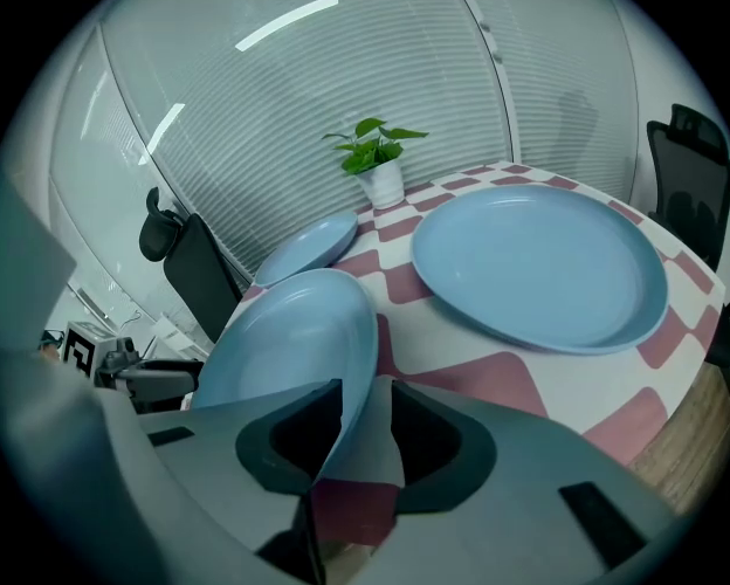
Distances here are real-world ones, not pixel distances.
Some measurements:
* **Distance (pixel (x=410, y=158), pixel (x=367, y=178)):** 21.3cm
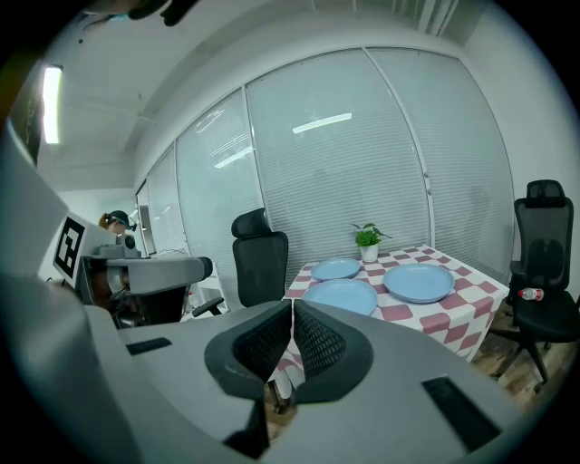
* **Distance (pixel (x=322, y=201), pixel (x=272, y=327)):** 86.2cm
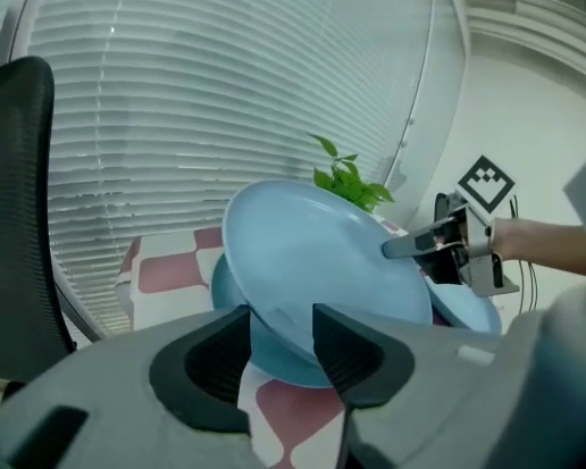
* **Distance (pixel (x=404, y=254), pixel (x=421, y=187)):** 150.4cm
